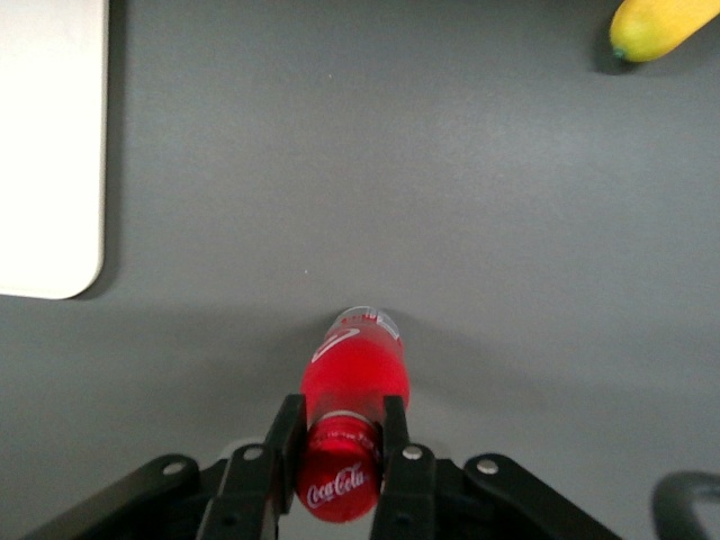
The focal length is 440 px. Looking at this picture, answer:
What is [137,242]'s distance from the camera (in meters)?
0.330

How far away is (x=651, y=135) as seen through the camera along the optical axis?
0.320 meters

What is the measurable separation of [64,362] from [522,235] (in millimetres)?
372

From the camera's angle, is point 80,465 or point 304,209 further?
point 80,465

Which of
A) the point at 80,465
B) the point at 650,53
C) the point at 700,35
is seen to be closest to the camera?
the point at 650,53

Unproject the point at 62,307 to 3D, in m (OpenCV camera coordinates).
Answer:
(-0.237, 0.029, 0.336)

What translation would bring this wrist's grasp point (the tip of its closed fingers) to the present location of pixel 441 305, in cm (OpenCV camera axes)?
(6.9, -2.7, 18.0)

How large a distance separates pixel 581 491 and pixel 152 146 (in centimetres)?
43.4

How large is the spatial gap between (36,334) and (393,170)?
307 millimetres

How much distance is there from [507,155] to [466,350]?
151mm

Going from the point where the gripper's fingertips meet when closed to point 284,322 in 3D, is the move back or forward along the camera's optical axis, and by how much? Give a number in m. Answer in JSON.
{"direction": "forward", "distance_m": 0.182}

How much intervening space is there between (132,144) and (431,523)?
1.106ft

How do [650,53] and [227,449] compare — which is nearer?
[650,53]

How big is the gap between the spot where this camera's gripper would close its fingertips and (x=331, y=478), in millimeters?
33

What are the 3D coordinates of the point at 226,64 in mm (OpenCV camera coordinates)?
(-101, -151, 315)

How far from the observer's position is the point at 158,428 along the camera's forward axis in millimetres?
347

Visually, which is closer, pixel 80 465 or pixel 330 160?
pixel 330 160

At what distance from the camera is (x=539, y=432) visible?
0.346 m

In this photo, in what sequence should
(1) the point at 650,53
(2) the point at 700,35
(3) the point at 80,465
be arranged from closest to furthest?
(1) the point at 650,53
(2) the point at 700,35
(3) the point at 80,465

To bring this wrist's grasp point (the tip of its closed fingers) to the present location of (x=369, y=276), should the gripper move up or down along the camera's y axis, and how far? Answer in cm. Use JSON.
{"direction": "up", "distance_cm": 4.9}

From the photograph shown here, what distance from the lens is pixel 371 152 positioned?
322 millimetres

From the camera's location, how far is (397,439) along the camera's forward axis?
0.117m

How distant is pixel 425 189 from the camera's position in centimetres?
32.5

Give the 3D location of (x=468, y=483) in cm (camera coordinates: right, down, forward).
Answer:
(2.4, 5.0, 10.2)

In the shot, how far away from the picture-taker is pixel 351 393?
0.156m

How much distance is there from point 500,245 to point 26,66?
0.373m

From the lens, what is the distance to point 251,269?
33.2 centimetres
